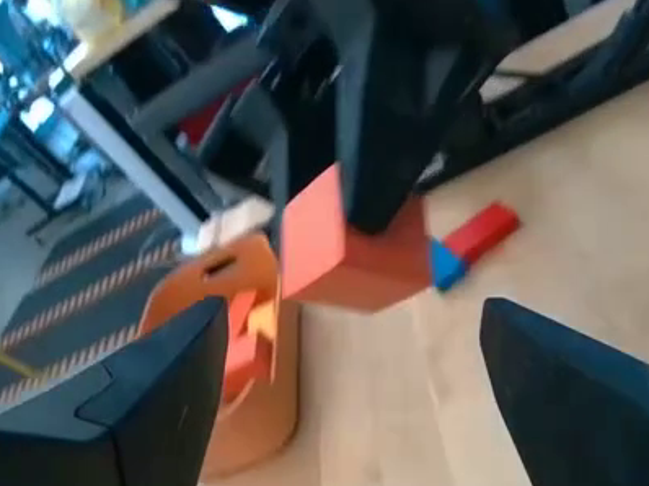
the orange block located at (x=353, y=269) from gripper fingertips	0.025 m
